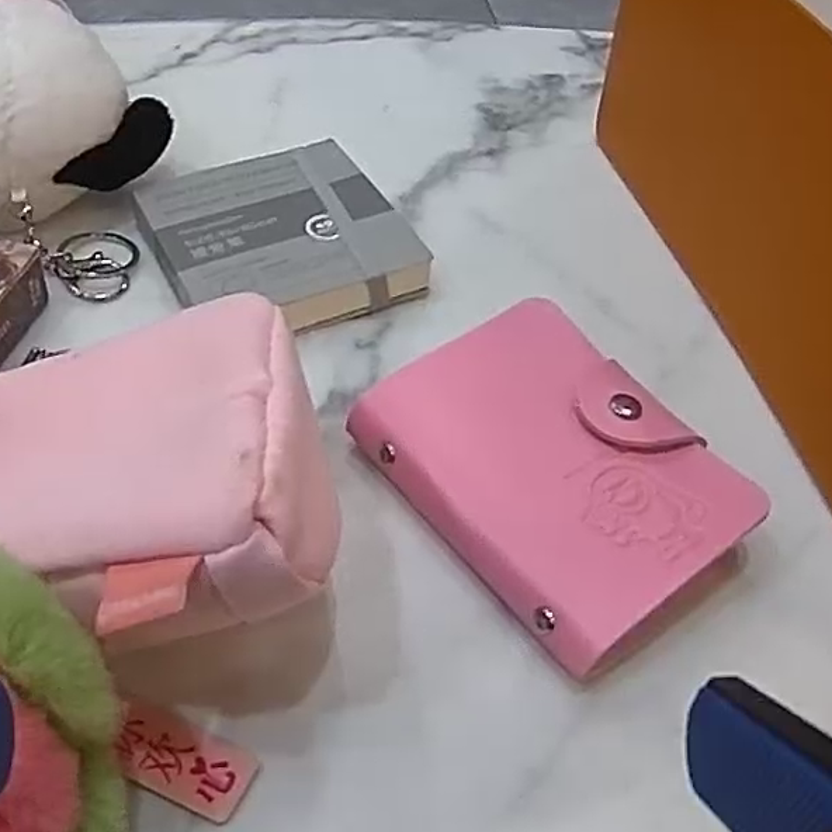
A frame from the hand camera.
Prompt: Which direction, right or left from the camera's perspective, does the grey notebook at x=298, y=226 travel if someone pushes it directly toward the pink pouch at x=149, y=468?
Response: left

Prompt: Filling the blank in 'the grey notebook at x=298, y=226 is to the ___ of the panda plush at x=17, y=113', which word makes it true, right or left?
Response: right

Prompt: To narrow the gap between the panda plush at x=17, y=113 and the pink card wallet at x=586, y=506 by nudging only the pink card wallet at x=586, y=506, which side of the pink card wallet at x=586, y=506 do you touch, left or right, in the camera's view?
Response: right

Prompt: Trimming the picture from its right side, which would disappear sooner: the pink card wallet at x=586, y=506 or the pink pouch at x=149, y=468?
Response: the pink card wallet

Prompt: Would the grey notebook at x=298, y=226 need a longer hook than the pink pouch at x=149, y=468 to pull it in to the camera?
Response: yes

